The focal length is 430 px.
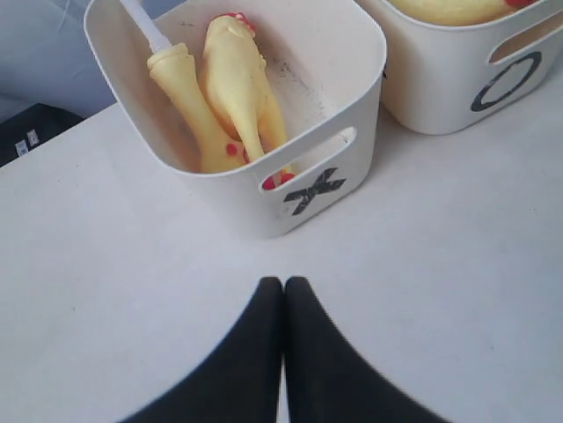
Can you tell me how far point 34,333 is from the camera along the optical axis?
0.40m

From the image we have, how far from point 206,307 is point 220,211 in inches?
3.78

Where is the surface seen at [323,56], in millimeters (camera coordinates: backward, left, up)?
(-400, -40, 124)

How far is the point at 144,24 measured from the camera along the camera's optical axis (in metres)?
0.37

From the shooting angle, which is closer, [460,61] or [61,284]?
[460,61]

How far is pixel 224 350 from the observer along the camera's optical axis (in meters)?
0.08

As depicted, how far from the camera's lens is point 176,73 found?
365 mm

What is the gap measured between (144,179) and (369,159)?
23.4 centimetres

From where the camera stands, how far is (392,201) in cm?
39.3

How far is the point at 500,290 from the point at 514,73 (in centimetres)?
17.5

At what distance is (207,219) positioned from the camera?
1.372ft

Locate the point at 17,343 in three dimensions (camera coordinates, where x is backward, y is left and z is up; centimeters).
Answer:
(-39.4, 23.7, -13.6)

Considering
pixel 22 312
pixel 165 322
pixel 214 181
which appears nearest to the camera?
pixel 214 181

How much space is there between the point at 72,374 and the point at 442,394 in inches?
11.78

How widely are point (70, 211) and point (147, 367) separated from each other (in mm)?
187

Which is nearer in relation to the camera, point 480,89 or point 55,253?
point 480,89

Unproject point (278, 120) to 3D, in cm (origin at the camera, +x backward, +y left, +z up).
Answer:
(-42.5, 0.2, 7.0)

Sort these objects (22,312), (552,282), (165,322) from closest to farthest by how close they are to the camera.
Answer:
(552,282) → (165,322) → (22,312)

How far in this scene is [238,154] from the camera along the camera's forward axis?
393 millimetres

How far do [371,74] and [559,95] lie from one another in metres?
0.21

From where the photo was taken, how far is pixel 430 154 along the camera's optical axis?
0.41 metres

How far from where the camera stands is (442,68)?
0.32 metres
